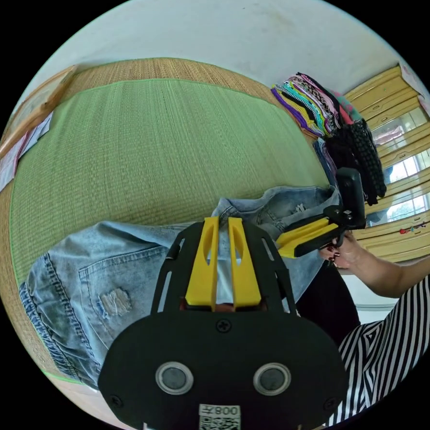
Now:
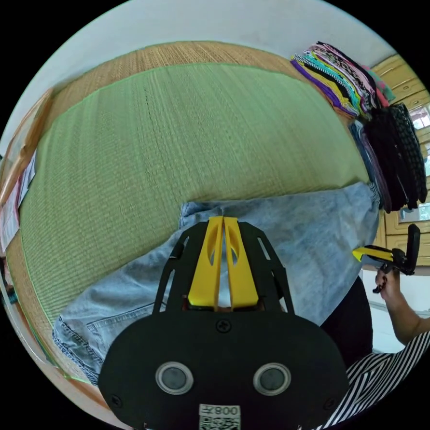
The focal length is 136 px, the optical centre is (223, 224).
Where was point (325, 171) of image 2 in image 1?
[290, 174]
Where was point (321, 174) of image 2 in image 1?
[287, 175]
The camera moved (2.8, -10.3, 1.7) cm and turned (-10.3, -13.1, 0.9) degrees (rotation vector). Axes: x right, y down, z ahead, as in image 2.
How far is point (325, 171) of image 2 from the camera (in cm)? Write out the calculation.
Same point in image 1: (290, 174)
Lens distortion: too large to triangulate
Estimated depth: about 32.2 cm
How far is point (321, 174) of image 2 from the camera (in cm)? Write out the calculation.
Same point in image 1: (287, 175)
Lens distortion: too large to triangulate
Estimated depth: about 31.5 cm
